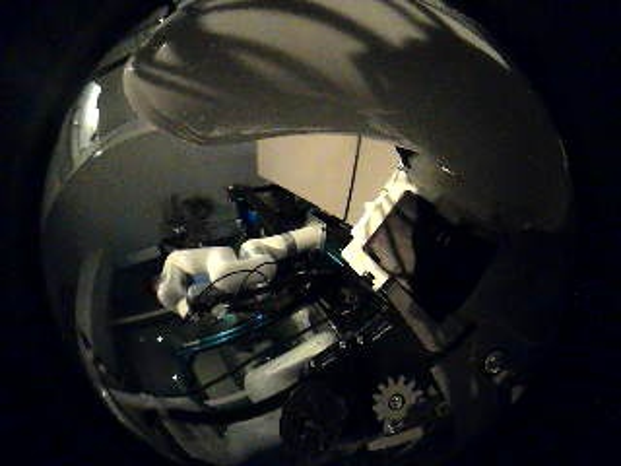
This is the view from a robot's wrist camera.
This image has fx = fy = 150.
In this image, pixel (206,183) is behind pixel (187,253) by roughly 1.430 m.
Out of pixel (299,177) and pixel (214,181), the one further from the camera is pixel (214,181).
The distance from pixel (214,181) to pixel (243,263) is 2.068 m.
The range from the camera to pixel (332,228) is 0.574 m.
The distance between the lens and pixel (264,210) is 0.877 m.
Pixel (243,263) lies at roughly 0.394 m from the camera.
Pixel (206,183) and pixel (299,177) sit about 1.947 m from each other.
